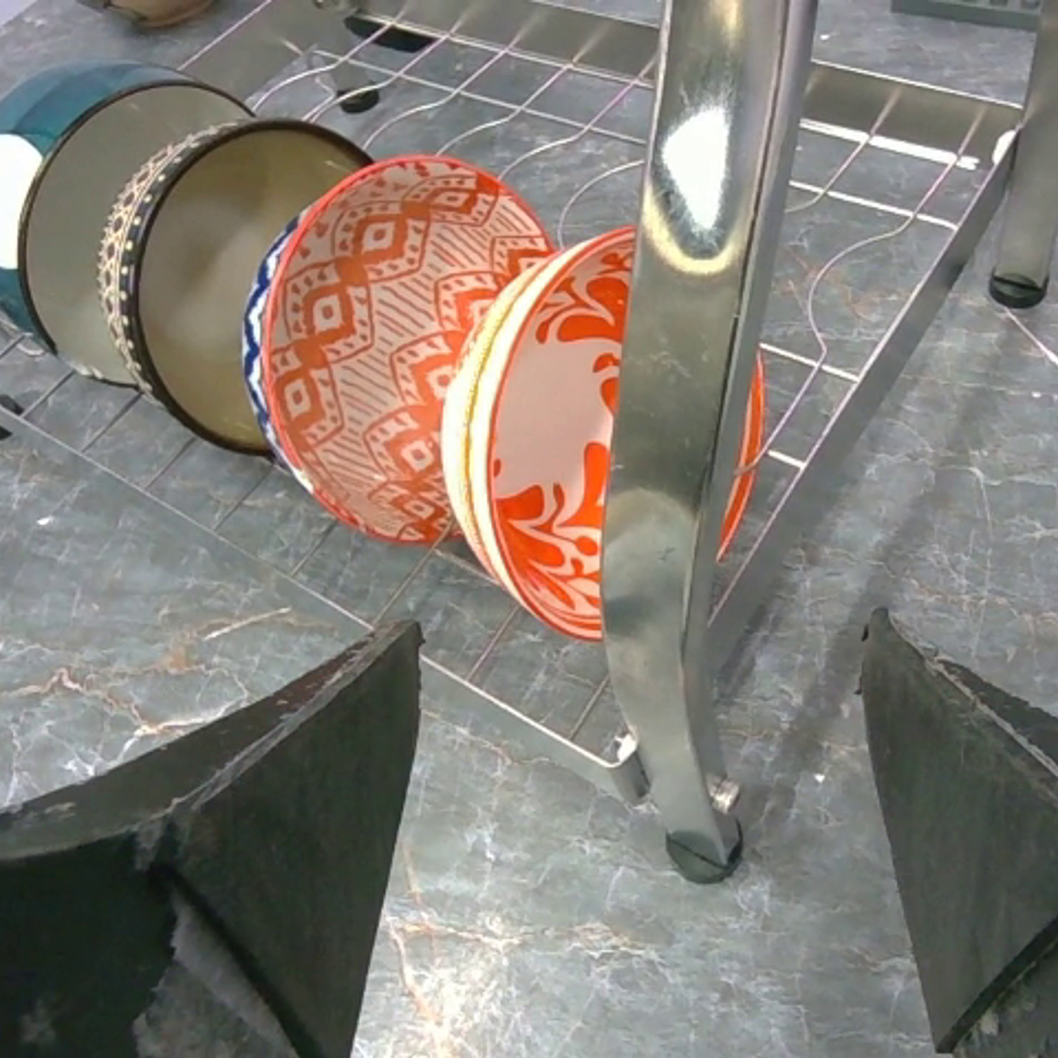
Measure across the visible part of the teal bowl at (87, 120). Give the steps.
Actual size ≈ 9.4 cm
Edges: (22, 326), (139, 64)
Size in pixels = √((139 − 22)² + (326 − 64)²) = 287 px
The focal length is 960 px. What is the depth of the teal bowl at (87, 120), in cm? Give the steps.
Distance from the camera = focal length × actual size / size in pixels = 960 × 9.4 / 287 = 31.4 cm
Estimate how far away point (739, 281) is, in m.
0.14
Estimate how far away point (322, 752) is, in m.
0.10
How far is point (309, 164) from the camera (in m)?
0.31
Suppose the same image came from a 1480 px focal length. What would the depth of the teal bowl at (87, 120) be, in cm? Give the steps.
Distance from the camera = focal length × actual size / size in pixels = 1480 × 9.4 / 287 = 48.5 cm
